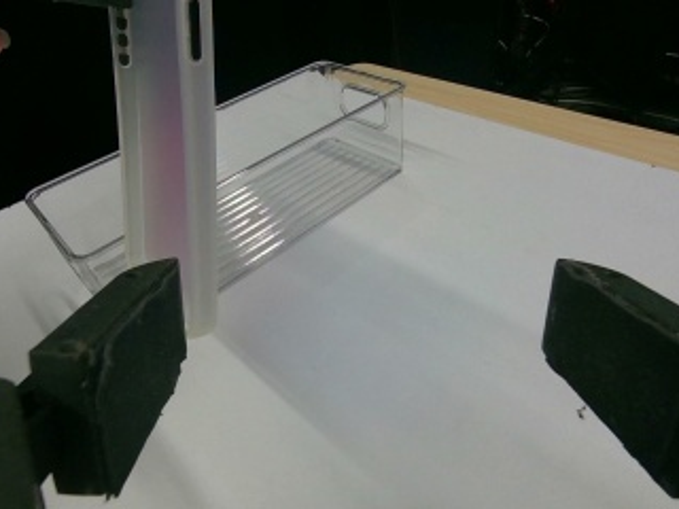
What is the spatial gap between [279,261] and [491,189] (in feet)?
0.56

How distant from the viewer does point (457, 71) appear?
160.9 cm

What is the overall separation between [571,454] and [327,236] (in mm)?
198

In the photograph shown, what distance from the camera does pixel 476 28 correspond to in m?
1.54

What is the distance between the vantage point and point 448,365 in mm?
246

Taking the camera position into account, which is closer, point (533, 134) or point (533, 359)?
point (533, 359)

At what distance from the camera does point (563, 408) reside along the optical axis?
223 mm

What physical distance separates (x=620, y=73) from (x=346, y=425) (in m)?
1.90

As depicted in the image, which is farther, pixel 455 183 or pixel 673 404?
pixel 455 183

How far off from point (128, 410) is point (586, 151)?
40.7 cm

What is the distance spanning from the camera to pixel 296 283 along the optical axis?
0.993 ft

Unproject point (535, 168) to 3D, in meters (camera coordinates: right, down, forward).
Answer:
(0.156, -0.069, 0.372)

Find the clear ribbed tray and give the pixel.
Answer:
(300, 136)

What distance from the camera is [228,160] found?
43.2cm

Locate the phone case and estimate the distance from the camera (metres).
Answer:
[179, 158], 0.178 metres

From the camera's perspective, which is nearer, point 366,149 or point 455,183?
point 455,183

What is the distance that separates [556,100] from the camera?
5.863ft

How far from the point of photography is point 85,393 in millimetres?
62

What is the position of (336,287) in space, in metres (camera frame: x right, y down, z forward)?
(-0.002, 0.021, 0.297)
